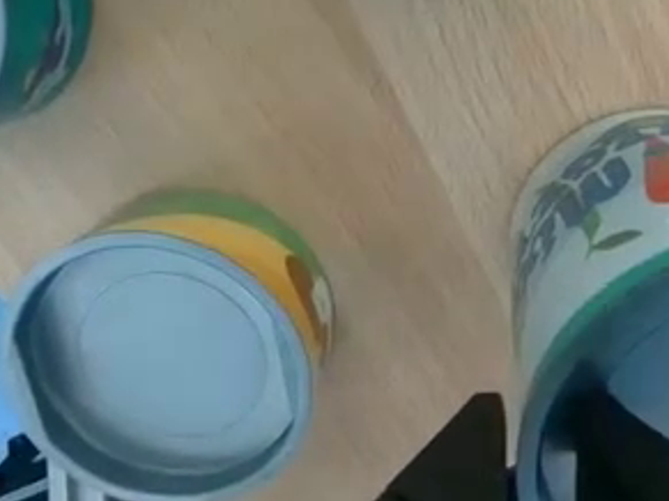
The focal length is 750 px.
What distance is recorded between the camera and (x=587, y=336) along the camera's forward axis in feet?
0.286

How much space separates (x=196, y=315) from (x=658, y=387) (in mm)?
95

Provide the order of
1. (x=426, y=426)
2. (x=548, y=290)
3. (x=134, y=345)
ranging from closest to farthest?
(x=548, y=290) → (x=134, y=345) → (x=426, y=426)

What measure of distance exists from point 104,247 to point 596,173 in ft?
0.308

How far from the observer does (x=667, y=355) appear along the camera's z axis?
0.305 feet

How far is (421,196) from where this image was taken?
0.562 feet

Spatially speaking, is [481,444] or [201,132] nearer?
[481,444]

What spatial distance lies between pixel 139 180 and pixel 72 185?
0.016 meters

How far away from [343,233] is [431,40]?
0.049m

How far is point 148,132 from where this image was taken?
0.178 metres

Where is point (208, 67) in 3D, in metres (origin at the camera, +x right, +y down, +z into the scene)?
(-0.026, -0.039, 0.171)

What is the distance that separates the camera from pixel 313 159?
173 millimetres

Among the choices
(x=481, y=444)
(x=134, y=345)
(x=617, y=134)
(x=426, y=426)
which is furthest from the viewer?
(x=426, y=426)

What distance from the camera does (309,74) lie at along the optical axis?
0.167 m

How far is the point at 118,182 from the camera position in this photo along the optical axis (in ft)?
0.604

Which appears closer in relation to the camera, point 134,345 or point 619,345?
point 619,345

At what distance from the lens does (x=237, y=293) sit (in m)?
0.153

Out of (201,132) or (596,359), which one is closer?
(596,359)

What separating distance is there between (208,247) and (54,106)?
5.5 cm

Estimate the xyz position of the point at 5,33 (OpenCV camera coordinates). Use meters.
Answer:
(-0.056, -0.038, 0.145)

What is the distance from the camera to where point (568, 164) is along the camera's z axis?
0.463 ft

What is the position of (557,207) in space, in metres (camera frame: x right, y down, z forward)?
(0.039, -0.008, 0.127)

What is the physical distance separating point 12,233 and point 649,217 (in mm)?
152
